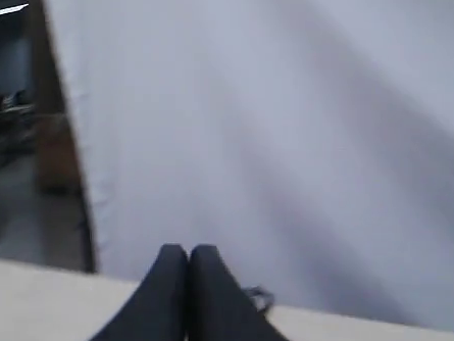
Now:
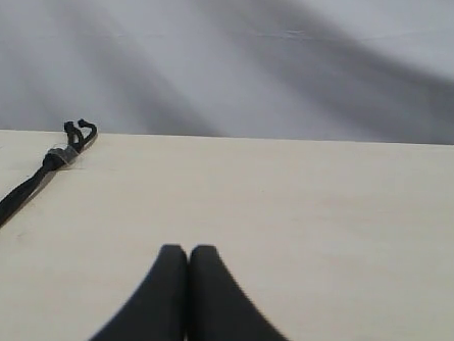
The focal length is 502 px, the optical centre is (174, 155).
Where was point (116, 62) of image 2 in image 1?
[294, 225]
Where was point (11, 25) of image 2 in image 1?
[197, 184]
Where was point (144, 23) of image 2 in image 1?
[326, 190]
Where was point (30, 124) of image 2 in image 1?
hidden
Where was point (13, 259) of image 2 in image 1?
out of view
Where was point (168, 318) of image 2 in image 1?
on the gripper
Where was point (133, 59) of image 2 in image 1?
[312, 224]
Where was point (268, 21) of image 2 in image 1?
out of view
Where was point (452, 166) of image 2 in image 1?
out of view
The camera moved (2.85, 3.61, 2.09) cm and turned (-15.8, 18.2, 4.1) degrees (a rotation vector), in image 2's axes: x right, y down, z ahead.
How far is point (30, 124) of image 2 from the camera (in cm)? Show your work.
Match in image 1: hidden, so can't triangulate
Estimated depth ≈ 115.2 cm
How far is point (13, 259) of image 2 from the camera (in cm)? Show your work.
Match in image 1: out of view, so can't triangulate
Estimated depth ≈ 47.7 cm
